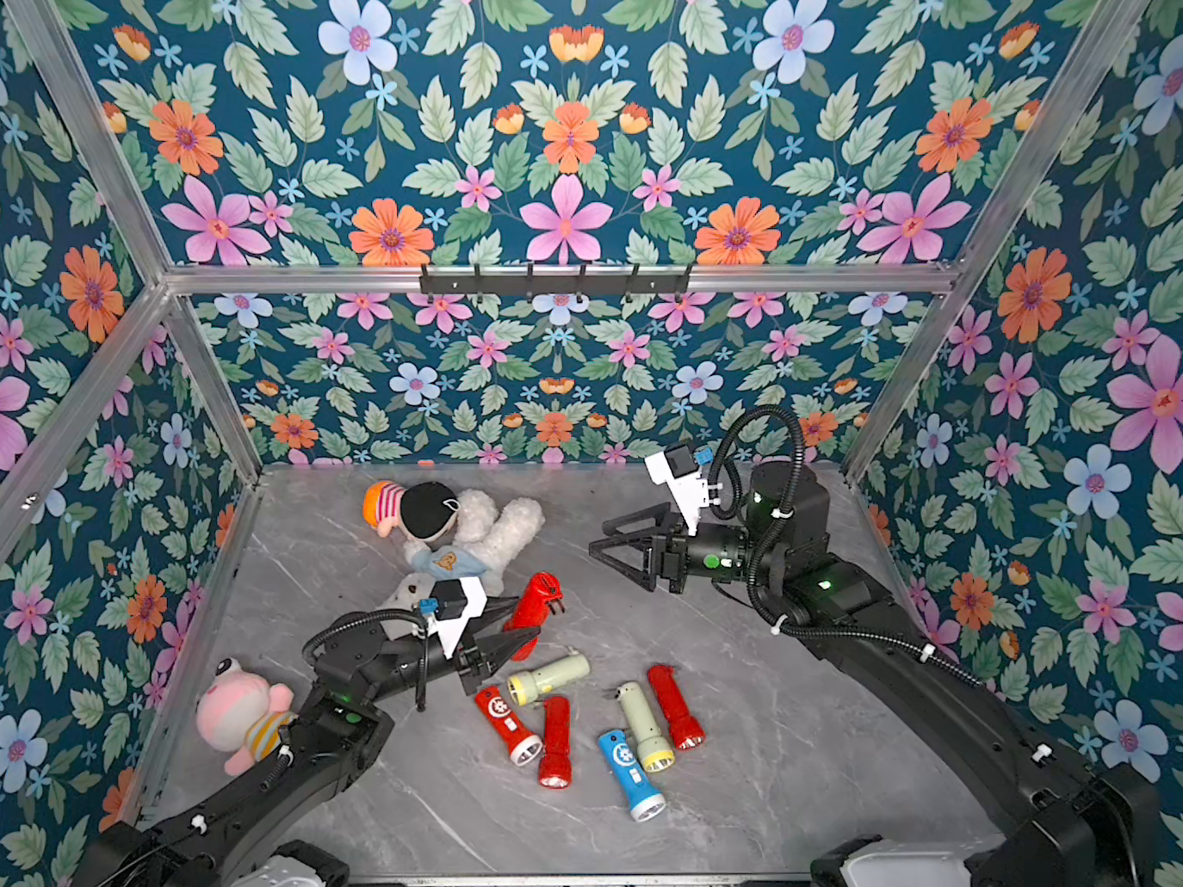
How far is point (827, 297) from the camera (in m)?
0.990
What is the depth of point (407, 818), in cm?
83.5
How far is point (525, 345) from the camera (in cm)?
105.9
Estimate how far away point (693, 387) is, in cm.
113.2
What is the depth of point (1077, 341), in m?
0.771
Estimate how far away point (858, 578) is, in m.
0.566
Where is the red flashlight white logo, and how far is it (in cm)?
(524, 748), 84.4 cm
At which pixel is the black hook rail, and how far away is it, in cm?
(474, 285), 93.5 cm
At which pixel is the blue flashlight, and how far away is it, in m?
(647, 804), 0.796 m
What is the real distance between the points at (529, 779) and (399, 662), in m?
0.320
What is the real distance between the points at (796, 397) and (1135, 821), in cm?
85.3
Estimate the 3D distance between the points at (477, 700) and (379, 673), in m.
0.320
